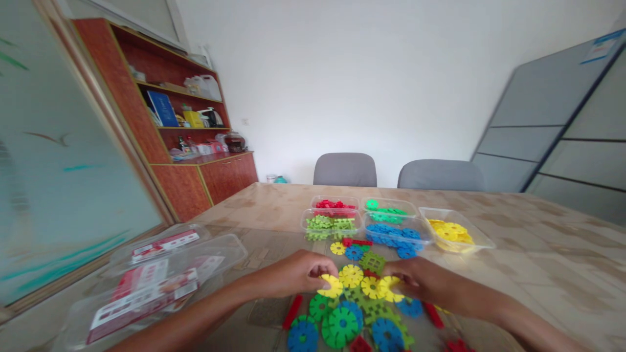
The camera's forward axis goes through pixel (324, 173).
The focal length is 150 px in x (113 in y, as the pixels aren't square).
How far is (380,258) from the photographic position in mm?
340

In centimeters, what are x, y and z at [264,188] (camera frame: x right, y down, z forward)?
(-28.6, 9.4, 73.1)

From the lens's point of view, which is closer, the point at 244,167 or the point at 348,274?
the point at 348,274

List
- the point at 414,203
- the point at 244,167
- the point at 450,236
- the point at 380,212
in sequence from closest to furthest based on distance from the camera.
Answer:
the point at 450,236
the point at 380,212
the point at 414,203
the point at 244,167

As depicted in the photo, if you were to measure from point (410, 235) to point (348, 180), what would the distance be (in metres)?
0.645

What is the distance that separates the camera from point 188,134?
4.748 feet

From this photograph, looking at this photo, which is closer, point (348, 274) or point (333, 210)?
point (348, 274)

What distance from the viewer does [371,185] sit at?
1011 millimetres

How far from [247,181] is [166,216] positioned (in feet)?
2.547

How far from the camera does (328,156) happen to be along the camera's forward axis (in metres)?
1.038

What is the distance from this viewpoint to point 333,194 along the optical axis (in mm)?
668

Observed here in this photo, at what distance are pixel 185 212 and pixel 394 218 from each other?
1.780 metres

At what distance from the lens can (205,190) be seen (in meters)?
1.262

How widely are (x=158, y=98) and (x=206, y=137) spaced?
21.87 inches

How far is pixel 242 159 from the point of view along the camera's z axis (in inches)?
67.59

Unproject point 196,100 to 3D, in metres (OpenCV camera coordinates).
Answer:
(-1.223, -0.932, 1.464)

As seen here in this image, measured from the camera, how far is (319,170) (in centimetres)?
104.0

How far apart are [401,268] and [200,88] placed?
2147mm

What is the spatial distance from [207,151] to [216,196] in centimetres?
68.6

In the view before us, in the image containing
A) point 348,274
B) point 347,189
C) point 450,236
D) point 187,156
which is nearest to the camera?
point 348,274

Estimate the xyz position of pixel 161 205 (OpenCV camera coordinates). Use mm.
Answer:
(-1422, 370, 1336)

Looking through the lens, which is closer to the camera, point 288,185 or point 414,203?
point 414,203

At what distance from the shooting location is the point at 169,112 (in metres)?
1.159
